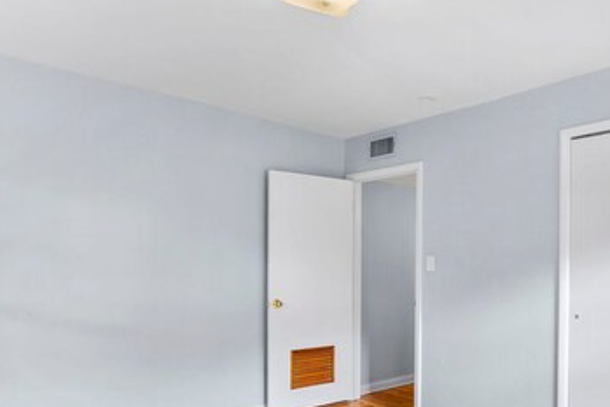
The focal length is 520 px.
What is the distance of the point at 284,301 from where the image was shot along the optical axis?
4427 mm

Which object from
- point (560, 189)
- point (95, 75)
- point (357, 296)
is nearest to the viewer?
point (560, 189)

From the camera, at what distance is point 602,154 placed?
116 inches

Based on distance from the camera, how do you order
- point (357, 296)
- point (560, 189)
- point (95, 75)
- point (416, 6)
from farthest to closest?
1. point (357, 296)
2. point (95, 75)
3. point (560, 189)
4. point (416, 6)

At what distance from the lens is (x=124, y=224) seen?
3.91 m

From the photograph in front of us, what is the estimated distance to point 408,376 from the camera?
210 inches

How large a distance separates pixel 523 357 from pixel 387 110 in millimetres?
2146

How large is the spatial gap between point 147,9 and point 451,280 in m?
2.58

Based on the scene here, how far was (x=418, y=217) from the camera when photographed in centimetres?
417

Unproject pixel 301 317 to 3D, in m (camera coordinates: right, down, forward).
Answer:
(-0.01, 0.99, 4.49)

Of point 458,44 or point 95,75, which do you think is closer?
point 458,44

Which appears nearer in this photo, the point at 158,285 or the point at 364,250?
the point at 158,285

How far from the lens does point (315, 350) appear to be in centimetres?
453

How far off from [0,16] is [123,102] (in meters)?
0.98

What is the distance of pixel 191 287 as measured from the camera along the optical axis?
13.5 feet

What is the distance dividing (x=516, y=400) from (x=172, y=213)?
111 inches

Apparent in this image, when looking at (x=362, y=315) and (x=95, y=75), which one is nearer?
(x=95, y=75)

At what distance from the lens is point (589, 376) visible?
2.83m

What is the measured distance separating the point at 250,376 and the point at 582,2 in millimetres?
3510

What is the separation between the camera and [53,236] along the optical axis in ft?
12.0

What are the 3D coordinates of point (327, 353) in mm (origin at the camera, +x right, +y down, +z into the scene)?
(213, 1362, 4594)

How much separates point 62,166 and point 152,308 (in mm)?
1096

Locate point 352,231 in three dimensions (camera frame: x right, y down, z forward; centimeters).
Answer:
(46, 27, 488)
